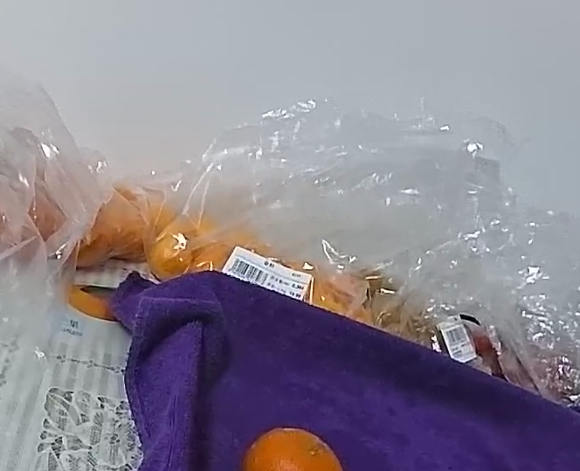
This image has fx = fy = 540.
> For this image, determine the depth of pixel [267, 51]. [m] Round it.
0.42
> Distance of pixel [371, 310] from the lens (m)? Round it.
0.39
> Which is the more faraway one, pixel [376, 184] or pixel [348, 354]?
pixel [376, 184]
> For my depth test, please say which of pixel [424, 152] and pixel [409, 336] is the farther object.
pixel [424, 152]
> Please tell me the depth of pixel [471, 275] as seen from the camera. [m] Round it.
0.43
> Using depth, how far is pixel [371, 310] from pixel [348, 354] (m)? Round it.
0.08
> What is the distance between pixel [424, 152] and pixel [376, 184], measured point to point (m)? Round it.
0.06
